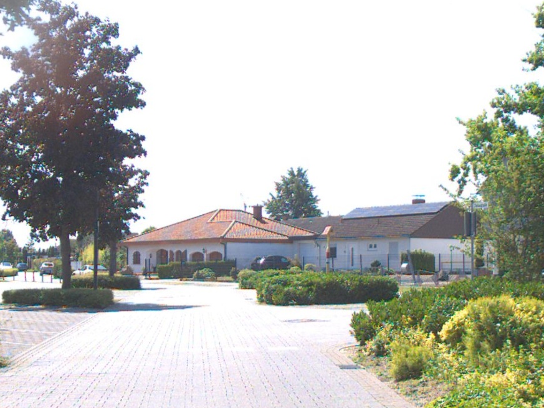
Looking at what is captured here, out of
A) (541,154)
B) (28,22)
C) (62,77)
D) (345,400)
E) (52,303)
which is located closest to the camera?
(28,22)

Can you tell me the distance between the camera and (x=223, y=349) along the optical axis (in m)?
16.6

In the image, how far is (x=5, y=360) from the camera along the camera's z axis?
50.5 ft

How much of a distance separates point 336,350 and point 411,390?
485 centimetres

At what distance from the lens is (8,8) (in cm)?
742

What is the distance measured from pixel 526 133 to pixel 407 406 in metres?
19.4

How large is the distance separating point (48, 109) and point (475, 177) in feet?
47.5

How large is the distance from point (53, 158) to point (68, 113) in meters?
1.53

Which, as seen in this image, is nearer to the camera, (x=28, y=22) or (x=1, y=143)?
(x=28, y=22)

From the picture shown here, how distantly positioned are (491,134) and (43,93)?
50.9 feet

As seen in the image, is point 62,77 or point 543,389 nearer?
point 543,389

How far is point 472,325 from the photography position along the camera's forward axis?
12308mm

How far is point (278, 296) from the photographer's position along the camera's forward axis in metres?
34.2

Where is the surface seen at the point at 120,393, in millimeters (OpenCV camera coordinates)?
(-1761, 2108, 11560)

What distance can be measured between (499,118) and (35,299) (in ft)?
54.0

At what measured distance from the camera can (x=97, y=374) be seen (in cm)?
1340

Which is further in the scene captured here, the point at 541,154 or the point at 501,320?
the point at 541,154

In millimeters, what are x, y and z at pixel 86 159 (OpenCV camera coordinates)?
(-6327, -1457, 34205)

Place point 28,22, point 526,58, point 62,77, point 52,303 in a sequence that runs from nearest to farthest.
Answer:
point 28,22 → point 526,58 → point 52,303 → point 62,77

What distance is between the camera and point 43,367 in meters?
14.5

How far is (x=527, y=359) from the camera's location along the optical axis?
10.5 m

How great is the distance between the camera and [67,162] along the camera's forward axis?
35343 millimetres

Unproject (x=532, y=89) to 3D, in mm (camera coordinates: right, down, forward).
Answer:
(7814, -3275, 31044)
